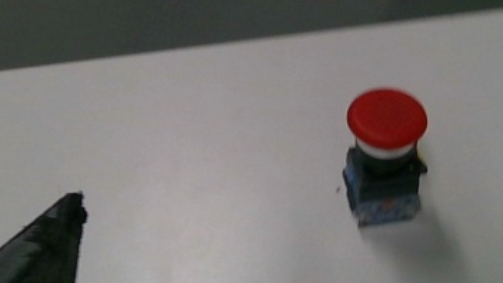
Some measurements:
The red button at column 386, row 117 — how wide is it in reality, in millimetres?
~38 millimetres

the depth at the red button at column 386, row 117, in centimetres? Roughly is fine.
~28 centimetres

